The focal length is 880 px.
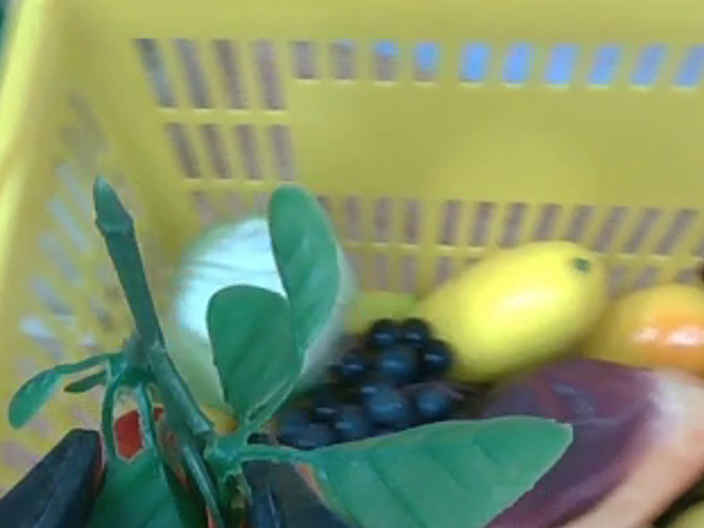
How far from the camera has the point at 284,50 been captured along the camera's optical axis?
352mm

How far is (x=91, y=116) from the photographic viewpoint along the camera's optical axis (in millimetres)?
348

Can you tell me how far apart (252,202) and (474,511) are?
30.6cm

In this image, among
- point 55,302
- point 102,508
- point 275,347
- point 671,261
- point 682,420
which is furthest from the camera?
point 671,261

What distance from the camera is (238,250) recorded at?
0.382m

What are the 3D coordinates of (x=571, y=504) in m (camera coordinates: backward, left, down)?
(-0.368, -0.088, 0.098)

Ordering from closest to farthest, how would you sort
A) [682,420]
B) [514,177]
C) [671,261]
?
1. [682,420]
2. [514,177]
3. [671,261]

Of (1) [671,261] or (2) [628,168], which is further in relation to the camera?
(1) [671,261]

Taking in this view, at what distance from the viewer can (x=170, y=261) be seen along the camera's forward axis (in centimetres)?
44.0

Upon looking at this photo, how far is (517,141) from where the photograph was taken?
392 mm

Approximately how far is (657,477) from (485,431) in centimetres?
25.0

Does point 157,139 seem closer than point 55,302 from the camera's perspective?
No

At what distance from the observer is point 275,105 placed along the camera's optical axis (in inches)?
14.96

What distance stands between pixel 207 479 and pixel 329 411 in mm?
252

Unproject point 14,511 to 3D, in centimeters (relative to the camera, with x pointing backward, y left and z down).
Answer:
(-9.8, 4.0, 2.9)

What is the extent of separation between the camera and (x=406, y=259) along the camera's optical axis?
18.68 inches

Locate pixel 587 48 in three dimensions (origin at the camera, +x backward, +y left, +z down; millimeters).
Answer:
(-345, -84, -77)

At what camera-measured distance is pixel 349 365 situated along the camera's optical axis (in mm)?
408

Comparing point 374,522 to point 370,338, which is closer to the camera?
point 374,522

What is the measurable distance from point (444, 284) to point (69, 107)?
21.4 cm

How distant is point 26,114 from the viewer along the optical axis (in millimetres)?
300

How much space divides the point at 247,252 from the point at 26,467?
0.136 meters

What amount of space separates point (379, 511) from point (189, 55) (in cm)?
25.6
